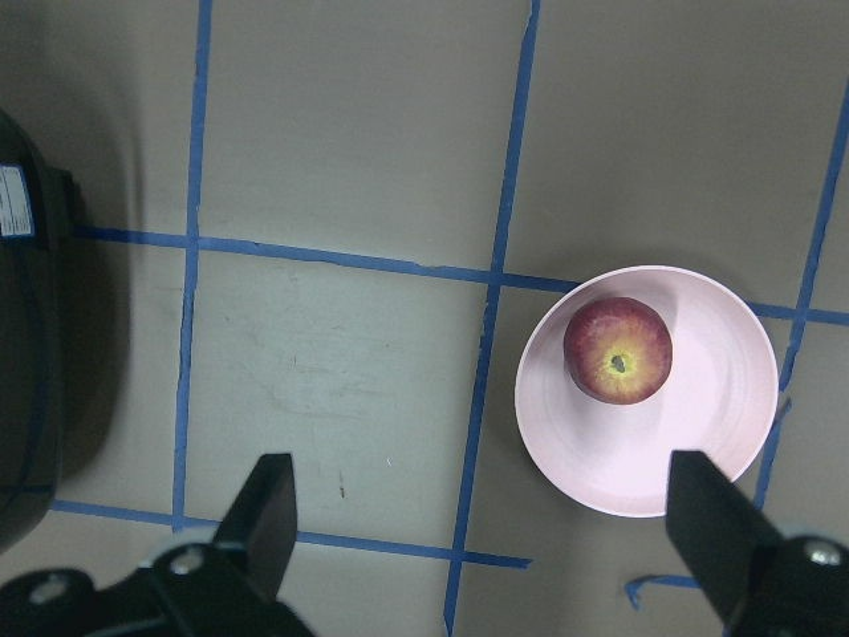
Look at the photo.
Should a planner that only sees the left half of the picture be able to grasp the red apple?
Answer:
No.
Which half of the photo would a careless crop have to discard to lose the wide pink plate @ (602,454), left or right?
Answer:
Right.
Relative to the red apple, is steering to the right a move away from or toward it?
Answer:
Toward.
